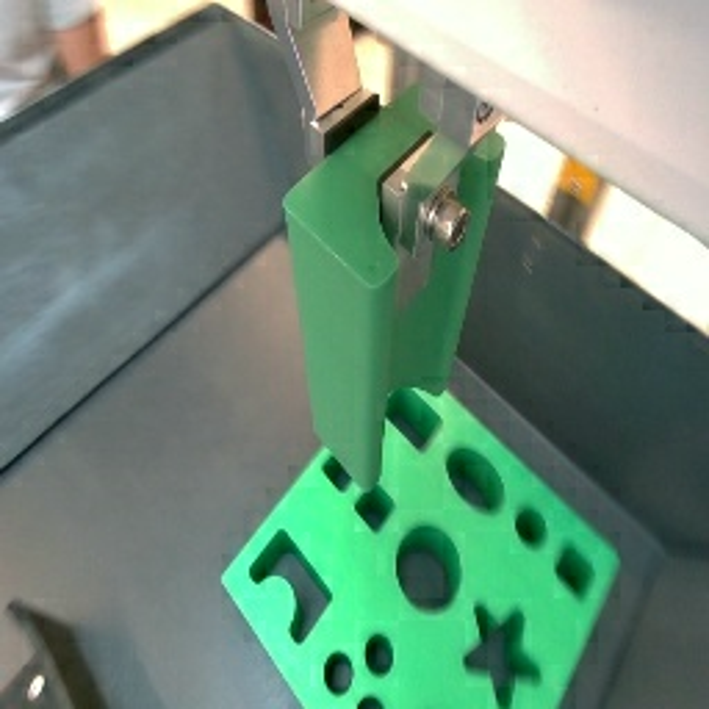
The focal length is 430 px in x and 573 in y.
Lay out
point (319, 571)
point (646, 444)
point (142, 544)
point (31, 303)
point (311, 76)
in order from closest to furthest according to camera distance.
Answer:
1. point (311, 76)
2. point (319, 571)
3. point (646, 444)
4. point (142, 544)
5. point (31, 303)

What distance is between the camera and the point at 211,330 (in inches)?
20.25

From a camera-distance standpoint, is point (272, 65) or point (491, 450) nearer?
point (491, 450)

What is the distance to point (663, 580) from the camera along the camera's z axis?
14.98 inches

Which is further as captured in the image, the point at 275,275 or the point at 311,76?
the point at 275,275

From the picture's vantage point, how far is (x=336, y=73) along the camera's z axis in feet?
0.393

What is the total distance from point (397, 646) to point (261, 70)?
52.5cm

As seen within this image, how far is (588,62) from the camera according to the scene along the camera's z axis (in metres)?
0.062

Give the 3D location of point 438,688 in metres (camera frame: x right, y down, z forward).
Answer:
(0.067, 0.181, 0.310)

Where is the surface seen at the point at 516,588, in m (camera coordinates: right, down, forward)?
(0.134, 0.139, 0.338)

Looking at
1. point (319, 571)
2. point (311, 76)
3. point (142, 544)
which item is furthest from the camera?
point (142, 544)

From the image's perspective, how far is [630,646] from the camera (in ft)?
1.187

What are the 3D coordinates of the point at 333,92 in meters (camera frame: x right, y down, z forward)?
(-0.004, -0.056, 0.122)

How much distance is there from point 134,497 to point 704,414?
0.499 metres

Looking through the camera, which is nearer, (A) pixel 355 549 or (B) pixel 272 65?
(A) pixel 355 549

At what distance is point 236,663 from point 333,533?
11.8 cm

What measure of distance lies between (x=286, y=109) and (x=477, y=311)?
1.039ft

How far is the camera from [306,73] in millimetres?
115

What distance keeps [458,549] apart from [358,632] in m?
0.094

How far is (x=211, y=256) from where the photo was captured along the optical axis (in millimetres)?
555

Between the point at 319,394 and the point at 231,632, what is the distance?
287mm

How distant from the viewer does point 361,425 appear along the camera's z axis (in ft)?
0.486

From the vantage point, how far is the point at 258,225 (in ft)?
1.911
